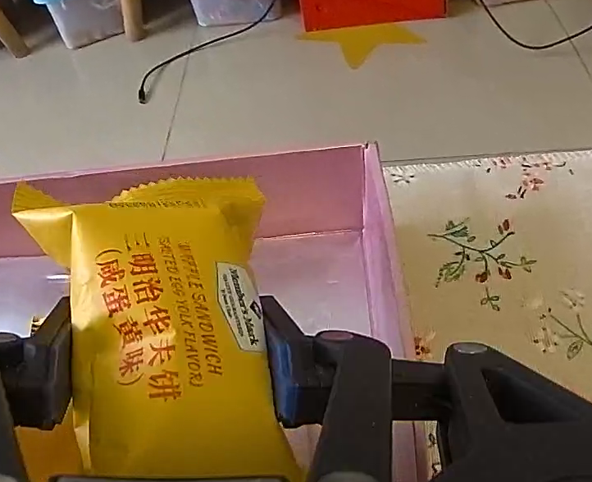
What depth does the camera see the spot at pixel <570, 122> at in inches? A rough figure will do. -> 28 in.
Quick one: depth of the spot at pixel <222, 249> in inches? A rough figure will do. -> 5 in.
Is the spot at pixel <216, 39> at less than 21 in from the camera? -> Nope.
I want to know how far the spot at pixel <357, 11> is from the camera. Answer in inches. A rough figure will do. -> 34 in.
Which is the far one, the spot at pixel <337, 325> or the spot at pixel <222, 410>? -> The spot at pixel <337, 325>.
